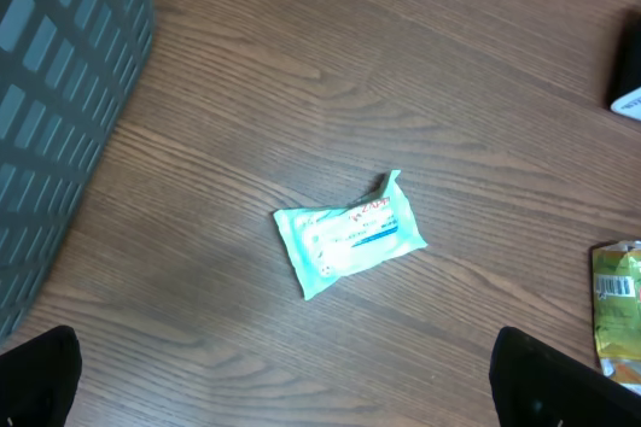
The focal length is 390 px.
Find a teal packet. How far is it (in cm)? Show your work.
Location: (350, 232)
Endpoints: (288, 256), (412, 212)
Size in the image = √((412 − 288)² + (256 − 212)²) = 132 px
Physical size ≈ 12.5 cm
Depth = focal length × physical size ÷ size in the image = 390 × 12.5 ÷ 132 = 36.9 cm
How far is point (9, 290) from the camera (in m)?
0.280
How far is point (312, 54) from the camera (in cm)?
38.7
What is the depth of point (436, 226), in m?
0.390
